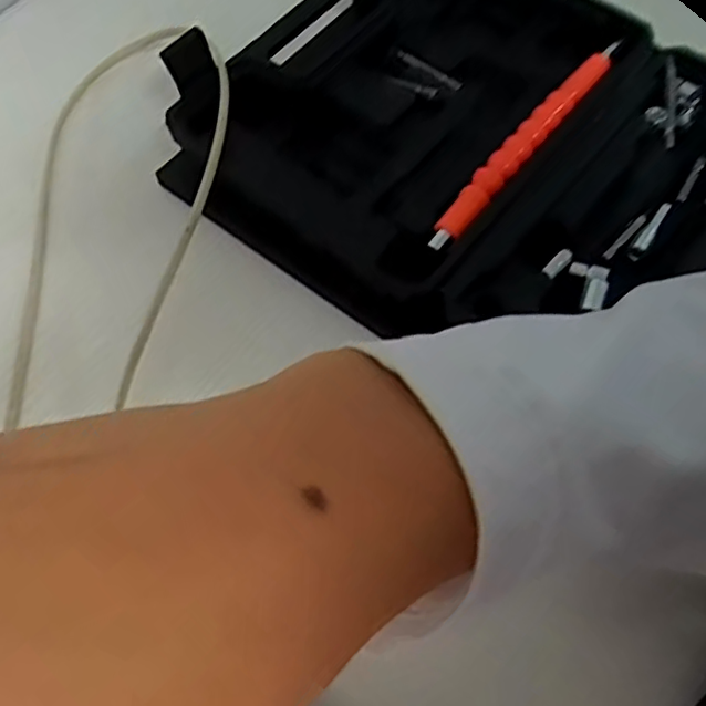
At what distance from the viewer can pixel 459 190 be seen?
1.143 ft

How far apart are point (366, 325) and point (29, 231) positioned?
18.7 cm

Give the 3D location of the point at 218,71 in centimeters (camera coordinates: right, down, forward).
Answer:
(-6.8, -14.3, 36.5)

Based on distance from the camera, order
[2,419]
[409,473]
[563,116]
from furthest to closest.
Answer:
[563,116] → [2,419] → [409,473]

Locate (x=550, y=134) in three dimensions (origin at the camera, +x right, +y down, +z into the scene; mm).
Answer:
(98, -108, 355)

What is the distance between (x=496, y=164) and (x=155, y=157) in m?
0.180

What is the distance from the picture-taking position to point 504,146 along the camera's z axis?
1.176 ft

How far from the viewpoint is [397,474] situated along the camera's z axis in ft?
0.391

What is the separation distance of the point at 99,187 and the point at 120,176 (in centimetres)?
1.3

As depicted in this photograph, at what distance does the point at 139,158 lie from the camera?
1.271ft

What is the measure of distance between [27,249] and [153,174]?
7.6 centimetres

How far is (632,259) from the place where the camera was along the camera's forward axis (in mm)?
345

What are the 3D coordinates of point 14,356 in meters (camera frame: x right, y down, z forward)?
(-0.161, 0.002, 0.342)

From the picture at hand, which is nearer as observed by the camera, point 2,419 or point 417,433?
point 417,433

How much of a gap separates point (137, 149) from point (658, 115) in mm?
275

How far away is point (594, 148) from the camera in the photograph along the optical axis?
34.0cm

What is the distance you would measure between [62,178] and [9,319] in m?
0.087

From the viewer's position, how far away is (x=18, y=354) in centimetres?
34.2

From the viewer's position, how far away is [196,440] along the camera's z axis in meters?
0.121

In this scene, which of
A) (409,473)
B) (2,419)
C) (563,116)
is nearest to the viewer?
(409,473)

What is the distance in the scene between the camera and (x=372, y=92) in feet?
1.250

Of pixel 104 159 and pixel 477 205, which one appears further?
pixel 104 159

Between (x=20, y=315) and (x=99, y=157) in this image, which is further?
(x=99, y=157)
